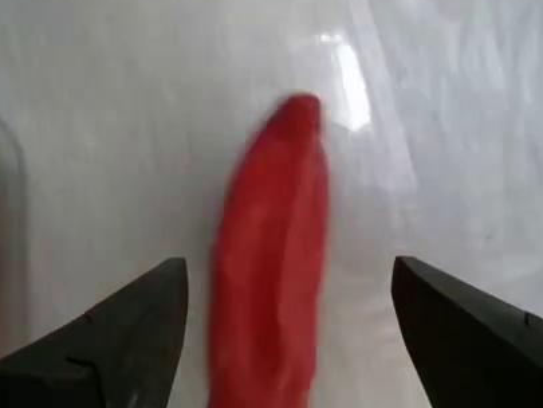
* **the point at <209, 36> camera depth (centimetres):** 16.1
* **distance camera to the point at <455, 332> (centimetres):** 8.1
* **measured depth of the point at <274, 61> (centimetres):** 16.2
* **the point at <134, 22> depth from viewpoint (centimetres):** 16.1
* **viewer distance to the point at <177, 94> (centimetres):** 16.3
* **distance camera to the point at <38, 157> (centimetres):** 16.6
* **lens-to-point at <275, 75> distance (centimetres):** 16.2
